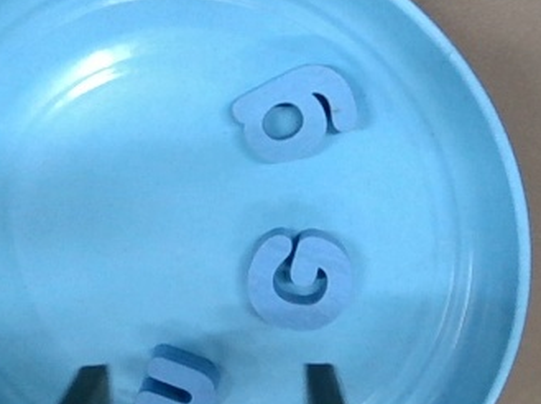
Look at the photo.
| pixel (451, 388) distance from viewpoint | 19.5 cm. |
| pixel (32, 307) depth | 20.7 cm. |
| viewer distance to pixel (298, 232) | 19.6 cm. |
